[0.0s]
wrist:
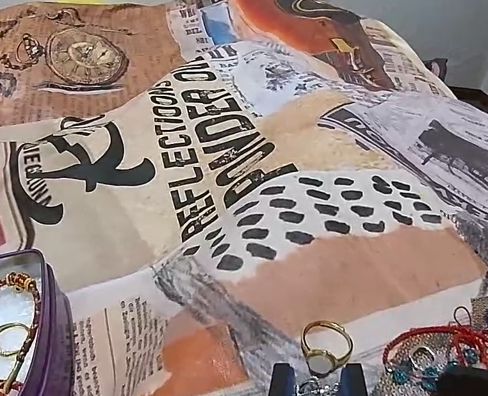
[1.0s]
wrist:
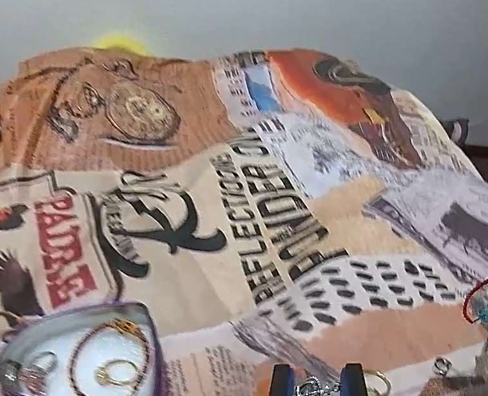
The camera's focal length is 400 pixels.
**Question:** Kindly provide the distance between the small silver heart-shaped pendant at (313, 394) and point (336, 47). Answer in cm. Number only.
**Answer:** 158.2

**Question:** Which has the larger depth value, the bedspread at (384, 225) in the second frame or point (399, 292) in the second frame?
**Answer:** bedspread at (384, 225) in the second frame

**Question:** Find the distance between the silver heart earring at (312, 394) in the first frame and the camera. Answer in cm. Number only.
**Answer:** 11.2

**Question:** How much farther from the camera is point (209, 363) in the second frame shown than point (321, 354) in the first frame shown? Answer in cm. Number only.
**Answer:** 10.0

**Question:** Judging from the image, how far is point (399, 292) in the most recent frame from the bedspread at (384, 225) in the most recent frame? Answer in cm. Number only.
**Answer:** 6.8

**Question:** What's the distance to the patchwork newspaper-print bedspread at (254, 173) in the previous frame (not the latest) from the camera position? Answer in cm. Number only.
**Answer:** 21.6

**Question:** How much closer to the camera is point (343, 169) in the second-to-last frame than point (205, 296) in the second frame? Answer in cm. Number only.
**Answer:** 6.0

